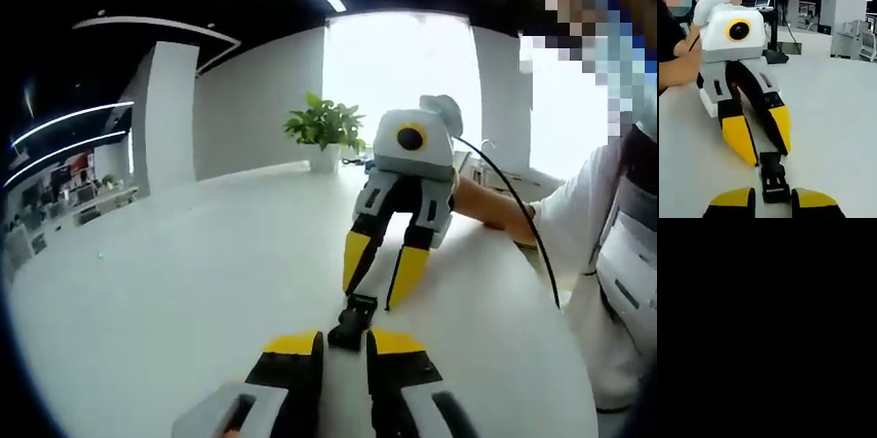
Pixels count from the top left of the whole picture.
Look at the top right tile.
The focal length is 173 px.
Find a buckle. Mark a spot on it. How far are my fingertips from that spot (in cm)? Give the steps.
Where the fingertips would meet: at (790, 183), depth ≈ 12.8 cm
Buckle: at (774, 177), depth ≈ 13.7 cm
Forward = object depth - fingertip depth = 13.7 - 12.8 = 0.9 cm
Right of the fingertips ≈ -1.3 cm
Down from the fingertips ≈ -0.1 cm
Straight-line distance = sqrt(forward^2 + right^2 + down^2) = sqrt(0.9^2 + (-1.3)^2 + (-0.1)^2) = 1.6 cm
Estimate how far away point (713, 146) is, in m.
0.177
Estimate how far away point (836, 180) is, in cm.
14.3
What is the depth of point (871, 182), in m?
0.139
